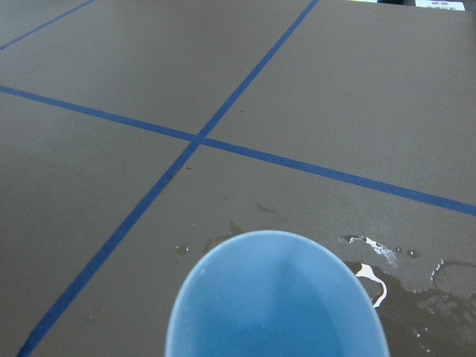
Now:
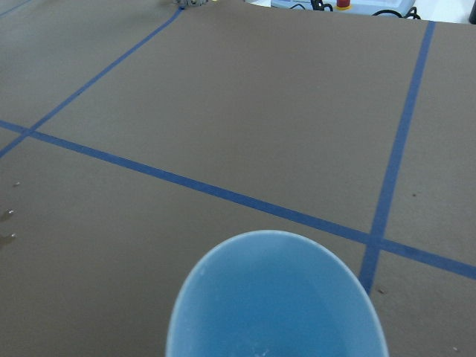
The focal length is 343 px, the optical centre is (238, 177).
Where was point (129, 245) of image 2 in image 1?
out of view
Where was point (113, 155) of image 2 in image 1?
out of view
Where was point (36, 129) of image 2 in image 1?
out of view
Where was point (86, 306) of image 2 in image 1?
out of view
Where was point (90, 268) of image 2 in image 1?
out of view
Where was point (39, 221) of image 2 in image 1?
out of view
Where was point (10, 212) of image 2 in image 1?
out of view
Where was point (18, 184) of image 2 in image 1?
out of view
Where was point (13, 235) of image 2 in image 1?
out of view
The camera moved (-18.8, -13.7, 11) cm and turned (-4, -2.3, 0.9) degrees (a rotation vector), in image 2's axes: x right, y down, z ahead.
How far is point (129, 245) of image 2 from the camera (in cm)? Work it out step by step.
In image 1: out of view, so can't triangulate
Depth by eye: about 28.0 cm
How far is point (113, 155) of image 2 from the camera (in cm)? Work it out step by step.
In image 1: out of view, so can't triangulate
Depth by eye: about 35.1 cm
